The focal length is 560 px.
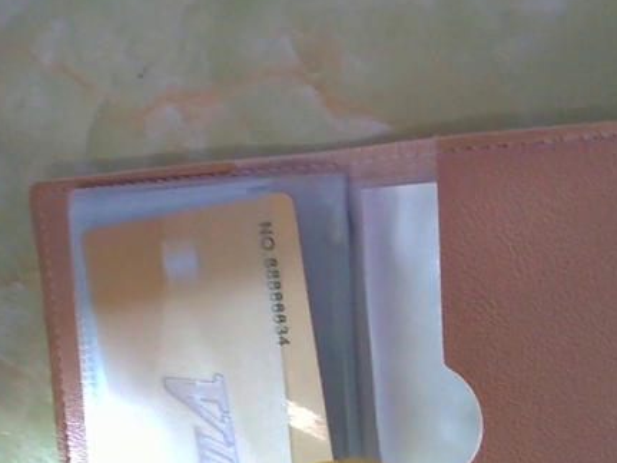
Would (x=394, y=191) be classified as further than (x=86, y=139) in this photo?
No

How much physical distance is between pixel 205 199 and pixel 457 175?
0.174ft

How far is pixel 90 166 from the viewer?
0.142 m

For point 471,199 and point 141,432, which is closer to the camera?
point 471,199

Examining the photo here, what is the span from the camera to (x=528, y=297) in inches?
4.06

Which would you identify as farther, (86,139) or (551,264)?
(86,139)

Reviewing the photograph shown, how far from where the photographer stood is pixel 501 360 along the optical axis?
105mm

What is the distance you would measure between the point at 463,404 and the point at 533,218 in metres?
0.039

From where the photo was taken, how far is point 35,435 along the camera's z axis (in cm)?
15.5

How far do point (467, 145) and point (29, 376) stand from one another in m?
0.131

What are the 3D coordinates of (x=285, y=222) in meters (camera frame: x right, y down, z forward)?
(-0.004, -0.002, 0.110)

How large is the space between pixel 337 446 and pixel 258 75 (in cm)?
8.0

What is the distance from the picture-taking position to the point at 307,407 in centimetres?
11.0

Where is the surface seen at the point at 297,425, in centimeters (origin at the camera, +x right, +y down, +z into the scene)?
(-0.2, 3.9, 11.2)

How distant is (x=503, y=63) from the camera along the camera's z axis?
0.104m

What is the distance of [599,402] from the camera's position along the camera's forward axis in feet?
0.323

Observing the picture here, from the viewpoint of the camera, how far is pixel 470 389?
107 mm

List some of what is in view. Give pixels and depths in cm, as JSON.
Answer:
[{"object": "card holder", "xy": [584, 354], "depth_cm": 9.9}]
